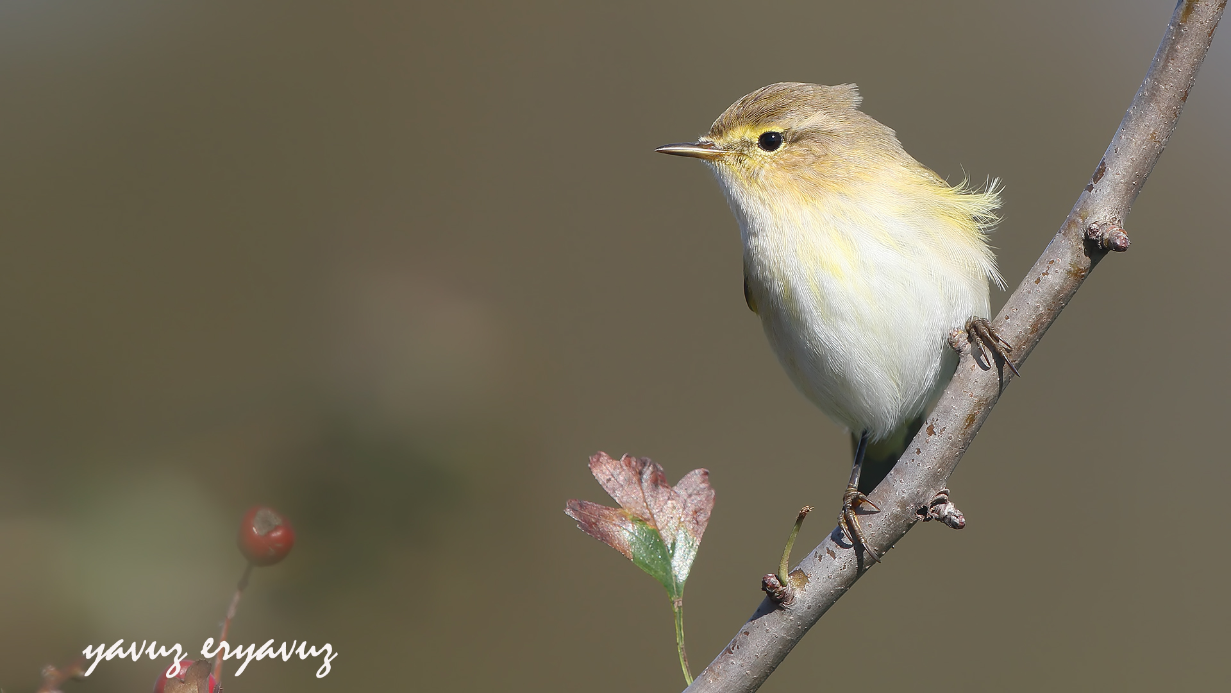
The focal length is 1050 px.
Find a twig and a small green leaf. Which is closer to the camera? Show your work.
Twig: pixel (229, 619), depth ≈ 15.0 cm
Small green leaf: pixel (650, 524), depth ≈ 18.1 cm
Depths: 15.0 < 18.1
Answer: twig
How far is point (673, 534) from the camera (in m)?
0.18
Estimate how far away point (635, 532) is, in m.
0.18
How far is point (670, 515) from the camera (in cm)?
18.3
